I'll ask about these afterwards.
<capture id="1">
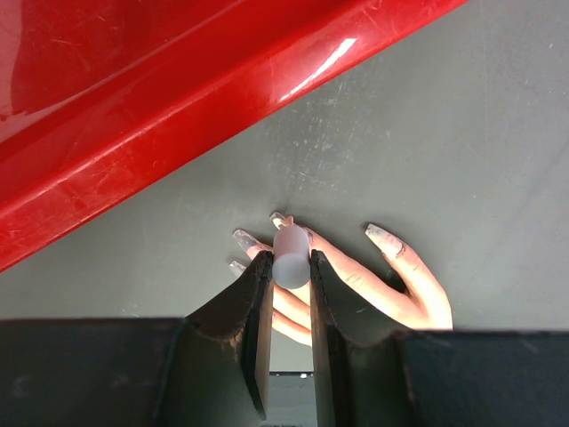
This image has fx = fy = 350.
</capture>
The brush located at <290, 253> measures 13 mm across.
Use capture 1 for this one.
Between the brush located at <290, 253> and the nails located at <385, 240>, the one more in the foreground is the brush.
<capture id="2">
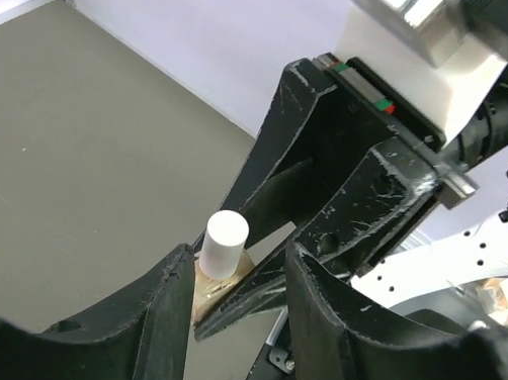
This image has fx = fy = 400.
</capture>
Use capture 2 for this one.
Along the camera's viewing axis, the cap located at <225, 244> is 145 mm out.
